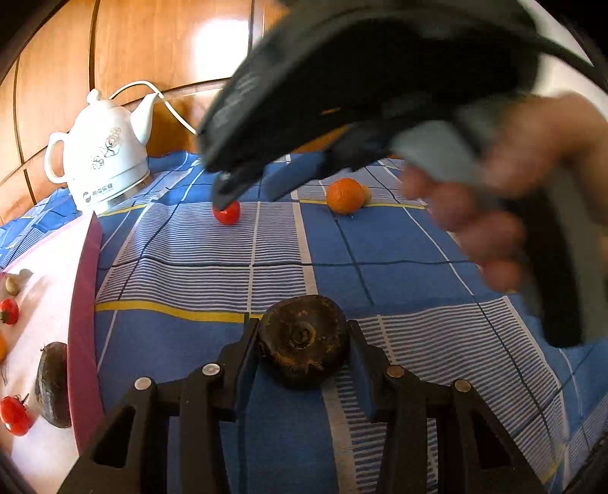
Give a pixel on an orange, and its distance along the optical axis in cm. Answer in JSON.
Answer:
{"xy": [344, 196], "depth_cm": 22.0}

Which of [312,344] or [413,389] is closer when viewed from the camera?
[413,389]

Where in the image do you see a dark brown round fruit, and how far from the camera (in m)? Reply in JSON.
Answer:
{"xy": [304, 340], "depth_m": 0.098}

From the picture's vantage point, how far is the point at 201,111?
35.5cm

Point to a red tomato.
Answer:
(228, 214)

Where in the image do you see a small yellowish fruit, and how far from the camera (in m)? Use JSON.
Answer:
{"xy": [366, 194], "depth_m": 0.249}

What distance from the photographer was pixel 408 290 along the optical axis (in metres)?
0.156

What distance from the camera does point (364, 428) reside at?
0.080 metres

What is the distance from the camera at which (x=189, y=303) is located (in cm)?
13.3

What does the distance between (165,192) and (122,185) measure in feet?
0.271

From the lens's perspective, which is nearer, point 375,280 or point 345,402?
point 345,402

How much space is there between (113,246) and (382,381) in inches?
9.74

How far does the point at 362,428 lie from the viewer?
80mm

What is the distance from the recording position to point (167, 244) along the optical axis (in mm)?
177

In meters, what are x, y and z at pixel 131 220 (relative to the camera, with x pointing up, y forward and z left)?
(0.051, 0.210, 0.194)

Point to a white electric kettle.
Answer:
(103, 152)

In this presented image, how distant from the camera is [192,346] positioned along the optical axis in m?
0.108

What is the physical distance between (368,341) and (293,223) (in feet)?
0.436

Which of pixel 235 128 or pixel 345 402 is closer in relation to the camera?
pixel 235 128

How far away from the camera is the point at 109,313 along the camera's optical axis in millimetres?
118

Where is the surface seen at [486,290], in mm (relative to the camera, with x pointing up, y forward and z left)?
(-23, 156, -161)

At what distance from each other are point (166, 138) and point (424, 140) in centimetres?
50.3
